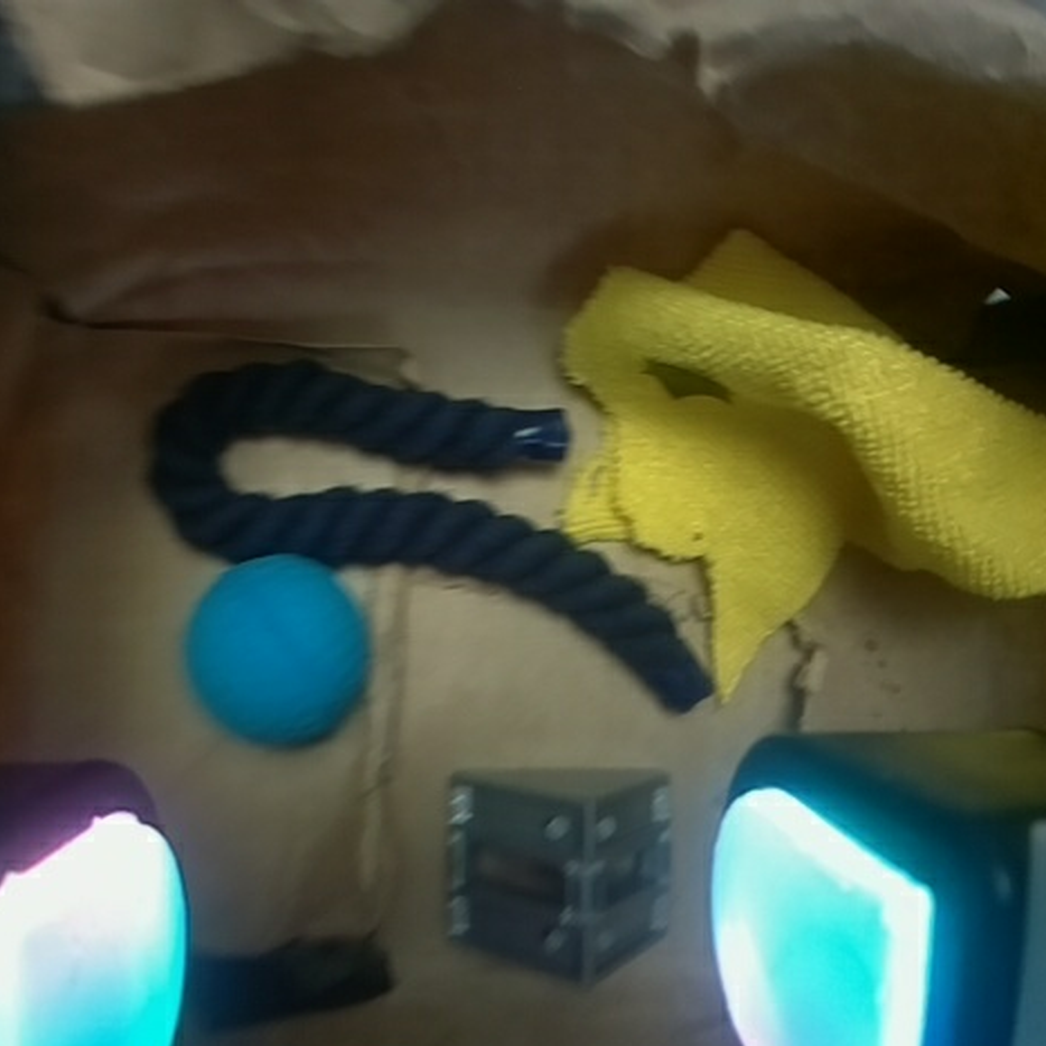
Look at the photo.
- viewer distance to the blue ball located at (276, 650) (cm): 19.0
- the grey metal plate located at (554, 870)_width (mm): 66
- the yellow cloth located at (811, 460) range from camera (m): 0.204
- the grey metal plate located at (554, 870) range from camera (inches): 7.7
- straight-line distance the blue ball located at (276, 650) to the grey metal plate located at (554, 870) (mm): 94
